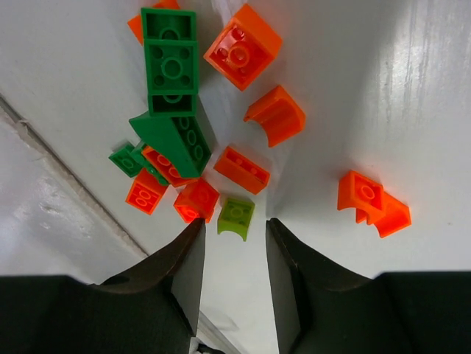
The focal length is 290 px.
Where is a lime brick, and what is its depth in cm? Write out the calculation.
Pixel: (235, 214)
Endpoints: (231, 231), (240, 197)
Size in the image = sqrt((240 - 231)**2 + (231 - 197)**2) = 35 px
Real size ~ 1.8 cm
Depth = focal length * real size / size in the image = 290 * 1.8 / 35 = 14.9 cm
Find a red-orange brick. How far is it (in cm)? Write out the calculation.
Pixel: (196, 201)
Endpoints: (182, 219), (213, 188)
Size in the image = sqrt((213 - 182)**2 + (219 - 188)**2) = 44 px
Real size ~ 2.3 cm
Depth = focal length * real size / size in the image = 290 * 2.3 / 44 = 15.2 cm
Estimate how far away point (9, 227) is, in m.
0.252
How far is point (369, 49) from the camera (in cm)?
8.5
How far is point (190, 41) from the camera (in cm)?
8.4
